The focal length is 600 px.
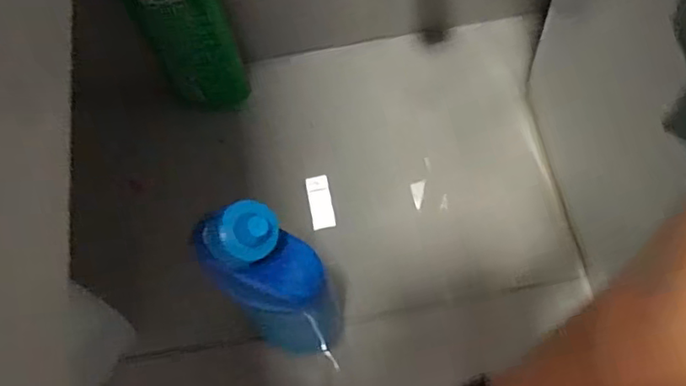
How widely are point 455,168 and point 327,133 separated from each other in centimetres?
13.0

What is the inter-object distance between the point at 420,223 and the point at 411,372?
139mm

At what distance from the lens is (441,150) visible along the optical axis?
582mm

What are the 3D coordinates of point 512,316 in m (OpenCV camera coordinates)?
(0.158, 0.115, 0.561)

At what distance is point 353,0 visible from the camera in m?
0.577

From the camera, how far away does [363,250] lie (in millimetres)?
577

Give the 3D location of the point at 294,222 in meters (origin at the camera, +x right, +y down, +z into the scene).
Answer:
(-0.047, 0.029, 0.585)

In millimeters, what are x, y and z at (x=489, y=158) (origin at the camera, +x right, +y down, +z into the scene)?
(139, -33, 575)

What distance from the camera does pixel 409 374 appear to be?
0.555 meters

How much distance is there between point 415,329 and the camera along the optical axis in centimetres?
56.5

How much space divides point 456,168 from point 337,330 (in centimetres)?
19.0

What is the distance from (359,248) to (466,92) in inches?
7.17

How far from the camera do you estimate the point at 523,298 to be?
56.1 cm

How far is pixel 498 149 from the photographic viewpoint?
1.878 ft

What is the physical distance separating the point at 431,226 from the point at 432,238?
0.012 m

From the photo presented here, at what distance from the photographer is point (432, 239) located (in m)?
0.577

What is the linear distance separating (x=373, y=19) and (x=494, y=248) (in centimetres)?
24.9

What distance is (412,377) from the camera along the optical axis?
0.555 metres
